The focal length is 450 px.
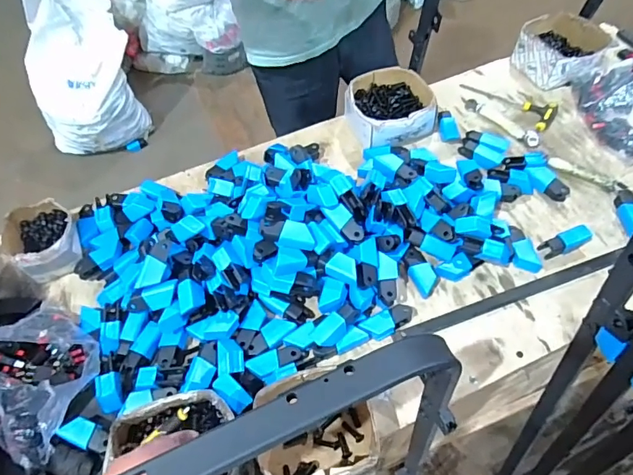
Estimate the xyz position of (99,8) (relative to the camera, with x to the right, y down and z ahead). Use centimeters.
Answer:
(-90.9, -95.8, 189.2)

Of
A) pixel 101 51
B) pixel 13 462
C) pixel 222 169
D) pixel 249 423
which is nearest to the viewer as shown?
pixel 249 423

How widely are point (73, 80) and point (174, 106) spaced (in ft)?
1.529

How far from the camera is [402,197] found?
29.44 inches

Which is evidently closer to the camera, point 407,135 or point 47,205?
point 47,205

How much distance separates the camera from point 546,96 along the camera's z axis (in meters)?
1.024

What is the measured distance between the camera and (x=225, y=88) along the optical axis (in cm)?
236.2

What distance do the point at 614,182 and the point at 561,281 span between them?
0.815ft

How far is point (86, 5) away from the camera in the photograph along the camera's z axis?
1871 millimetres

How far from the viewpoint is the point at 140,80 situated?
2.439m

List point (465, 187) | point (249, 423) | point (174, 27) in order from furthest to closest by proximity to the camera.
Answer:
point (174, 27)
point (465, 187)
point (249, 423)

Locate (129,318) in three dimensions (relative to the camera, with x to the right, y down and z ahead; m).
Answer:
(-0.295, 0.128, 0.713)

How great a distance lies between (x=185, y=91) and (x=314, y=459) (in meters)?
2.048

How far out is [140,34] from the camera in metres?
2.443

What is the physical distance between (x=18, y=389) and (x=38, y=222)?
1.064ft

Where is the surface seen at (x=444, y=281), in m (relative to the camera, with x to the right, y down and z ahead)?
(0.213, 0.073, 0.754)

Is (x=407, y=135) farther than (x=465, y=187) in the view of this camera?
Yes

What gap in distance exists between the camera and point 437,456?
1277 mm

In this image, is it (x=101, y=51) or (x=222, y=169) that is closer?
(x=222, y=169)

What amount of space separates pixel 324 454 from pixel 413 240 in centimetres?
35.5

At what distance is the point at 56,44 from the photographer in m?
1.840

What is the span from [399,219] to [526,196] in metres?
0.282

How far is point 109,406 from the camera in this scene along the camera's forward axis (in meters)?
0.665
